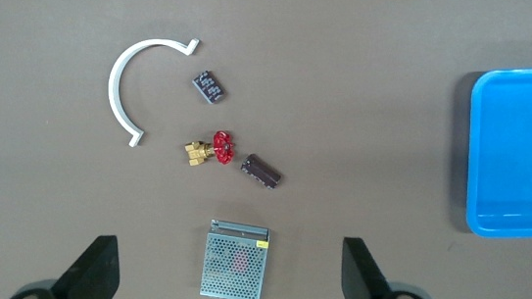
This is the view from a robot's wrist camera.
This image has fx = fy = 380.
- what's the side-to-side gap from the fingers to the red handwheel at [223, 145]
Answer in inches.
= left 1.4
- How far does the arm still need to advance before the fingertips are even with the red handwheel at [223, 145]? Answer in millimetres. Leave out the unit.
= 418
